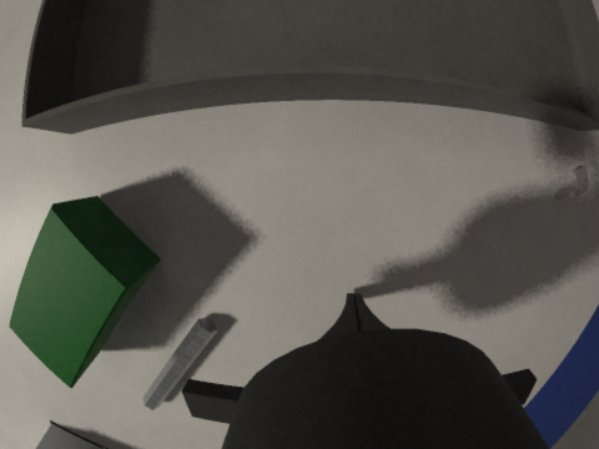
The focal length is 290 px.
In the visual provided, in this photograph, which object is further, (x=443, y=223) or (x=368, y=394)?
(x=443, y=223)

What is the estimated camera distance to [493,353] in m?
0.143

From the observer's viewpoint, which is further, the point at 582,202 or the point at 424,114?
the point at 582,202

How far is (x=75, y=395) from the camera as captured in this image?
11.8cm

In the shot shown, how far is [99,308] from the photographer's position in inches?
3.11

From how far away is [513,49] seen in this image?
0.107 m

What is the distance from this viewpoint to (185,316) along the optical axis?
0.382ft

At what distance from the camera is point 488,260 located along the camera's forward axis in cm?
12.9

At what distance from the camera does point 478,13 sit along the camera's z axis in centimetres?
10.2

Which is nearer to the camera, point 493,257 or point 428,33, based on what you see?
point 428,33

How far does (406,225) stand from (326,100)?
0.063 meters

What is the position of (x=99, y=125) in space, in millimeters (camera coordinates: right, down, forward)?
(-84, -40, 96)

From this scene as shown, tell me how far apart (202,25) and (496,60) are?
14.1cm

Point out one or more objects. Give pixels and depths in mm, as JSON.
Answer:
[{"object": "key", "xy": [575, 183], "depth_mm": 127}, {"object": "block", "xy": [77, 284], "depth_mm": 77}]

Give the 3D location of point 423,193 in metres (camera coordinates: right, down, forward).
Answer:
(0.054, -0.014, 0.119)

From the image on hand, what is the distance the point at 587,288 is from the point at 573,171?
0.359 feet

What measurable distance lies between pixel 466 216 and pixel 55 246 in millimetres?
170

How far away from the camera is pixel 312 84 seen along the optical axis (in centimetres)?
8.5
